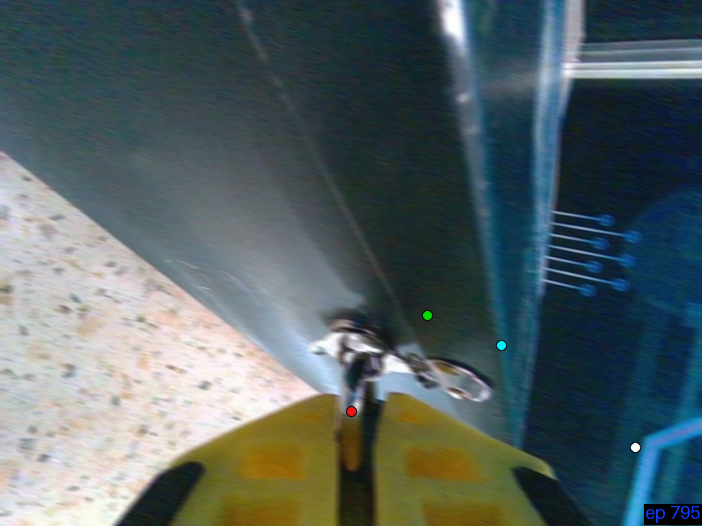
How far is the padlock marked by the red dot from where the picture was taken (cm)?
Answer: About 7.6 centimeters
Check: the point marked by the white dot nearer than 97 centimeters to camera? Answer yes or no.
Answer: Yes
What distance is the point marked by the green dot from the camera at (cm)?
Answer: About 7.9 centimeters
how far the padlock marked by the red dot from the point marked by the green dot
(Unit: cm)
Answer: About 2.2 centimeters
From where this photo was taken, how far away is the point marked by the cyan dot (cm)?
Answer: About 8.0 centimeters
